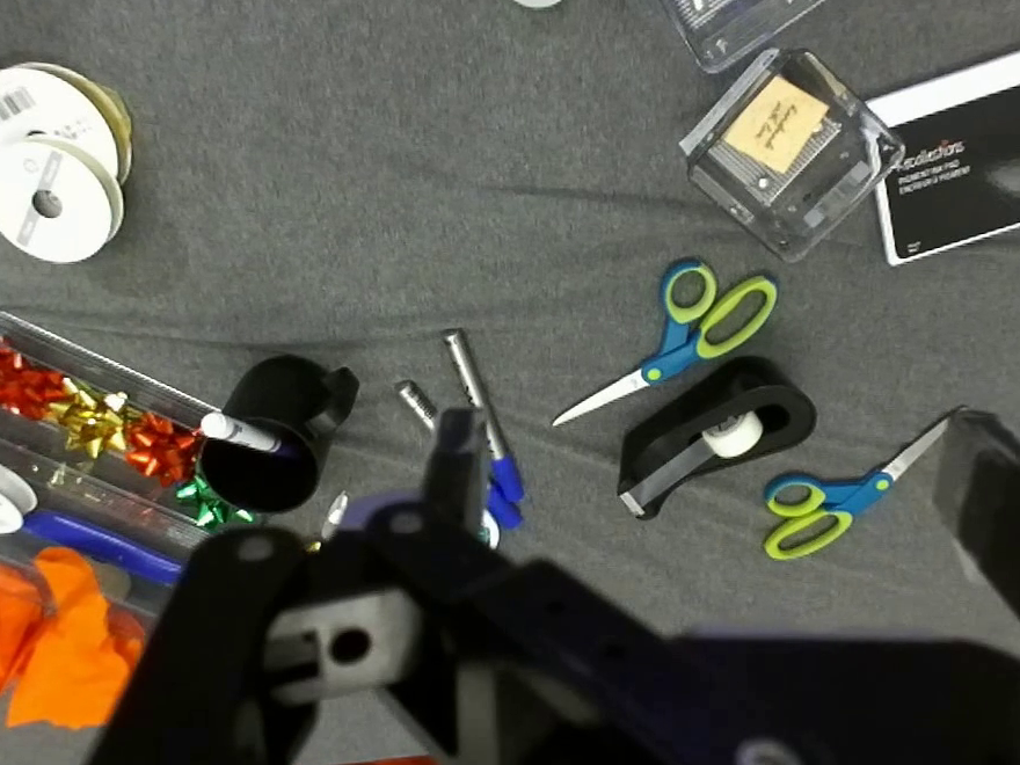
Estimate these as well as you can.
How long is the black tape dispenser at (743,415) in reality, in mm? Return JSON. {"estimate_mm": 154}
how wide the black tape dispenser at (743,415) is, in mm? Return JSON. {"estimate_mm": 67}
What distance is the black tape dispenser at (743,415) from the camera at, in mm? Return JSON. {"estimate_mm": 652}
